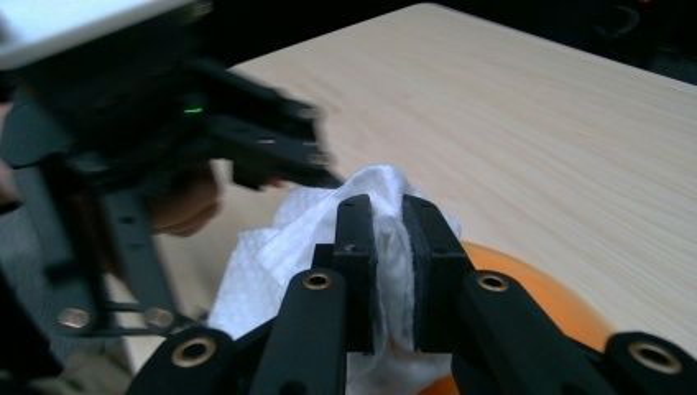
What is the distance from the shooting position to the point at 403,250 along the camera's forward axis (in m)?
0.09

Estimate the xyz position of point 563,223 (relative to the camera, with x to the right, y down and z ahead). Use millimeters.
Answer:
(167, 20, 276)

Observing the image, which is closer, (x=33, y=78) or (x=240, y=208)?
(x=33, y=78)

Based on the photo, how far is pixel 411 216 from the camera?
0.09 metres

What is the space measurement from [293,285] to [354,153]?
29.1 centimetres

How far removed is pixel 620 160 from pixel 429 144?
6.71 inches

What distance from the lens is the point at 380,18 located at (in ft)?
1.98

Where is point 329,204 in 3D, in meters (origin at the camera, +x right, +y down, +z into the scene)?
(-0.006, 0.002, 0.116)

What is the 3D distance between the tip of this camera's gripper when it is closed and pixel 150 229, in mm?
76

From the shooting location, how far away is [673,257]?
0.25m

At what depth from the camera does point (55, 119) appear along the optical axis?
0.358ft

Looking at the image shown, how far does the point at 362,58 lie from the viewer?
50.1 cm

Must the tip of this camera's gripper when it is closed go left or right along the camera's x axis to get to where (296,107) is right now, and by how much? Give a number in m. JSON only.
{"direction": "left", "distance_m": 0.031}

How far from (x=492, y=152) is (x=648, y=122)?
170 millimetres

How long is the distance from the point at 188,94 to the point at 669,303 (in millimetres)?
301

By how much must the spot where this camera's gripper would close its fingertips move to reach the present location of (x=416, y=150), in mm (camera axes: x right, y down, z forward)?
(58, -52, 237)

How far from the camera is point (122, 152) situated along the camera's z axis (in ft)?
0.40

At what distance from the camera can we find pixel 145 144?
0.13 metres

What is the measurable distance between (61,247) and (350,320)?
9.5cm

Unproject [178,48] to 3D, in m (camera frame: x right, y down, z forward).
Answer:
(-0.058, -0.051, 0.121)

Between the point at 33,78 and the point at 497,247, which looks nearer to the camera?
the point at 33,78

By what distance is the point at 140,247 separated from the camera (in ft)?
0.38

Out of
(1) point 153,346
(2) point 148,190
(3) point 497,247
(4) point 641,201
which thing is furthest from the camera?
(4) point 641,201

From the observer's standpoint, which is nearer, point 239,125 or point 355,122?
point 239,125

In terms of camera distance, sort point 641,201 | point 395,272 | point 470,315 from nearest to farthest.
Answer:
point 470,315 → point 395,272 → point 641,201

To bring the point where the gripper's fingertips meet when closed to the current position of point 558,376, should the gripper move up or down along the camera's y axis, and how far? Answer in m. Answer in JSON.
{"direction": "down", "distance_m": 0.017}

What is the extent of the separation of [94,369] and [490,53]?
0.58m
